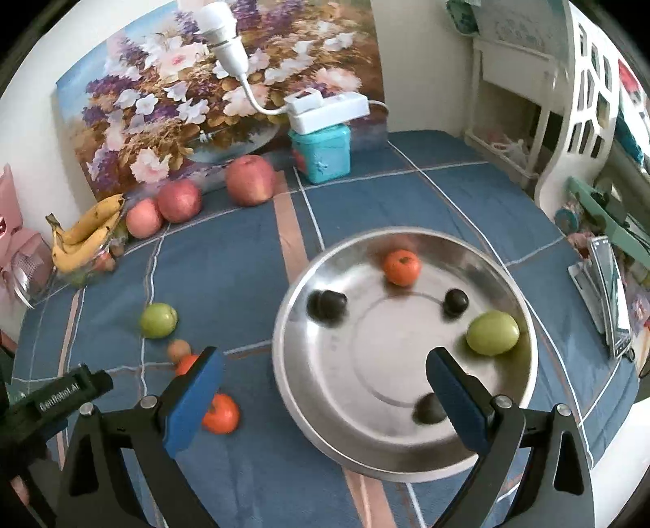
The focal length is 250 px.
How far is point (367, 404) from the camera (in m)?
0.182
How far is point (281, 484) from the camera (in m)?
0.146
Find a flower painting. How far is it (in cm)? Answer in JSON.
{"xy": [183, 89], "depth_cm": 26.0}
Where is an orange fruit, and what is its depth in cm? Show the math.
Pixel: (401, 267)
Edges: (383, 258), (419, 276)
Apparent size = sqrt((419 - 383)^2 + (276 - 258)^2) = 40 px
Real size ≈ 3.9 cm
Depth = focal length * real size / apparent size = 250 * 3.9 / 40 = 24.4 cm
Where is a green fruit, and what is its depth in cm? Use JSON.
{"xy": [492, 333], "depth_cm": 17.0}
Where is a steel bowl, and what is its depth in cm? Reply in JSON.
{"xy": [309, 406], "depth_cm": 16.7}
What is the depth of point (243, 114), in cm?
32.2
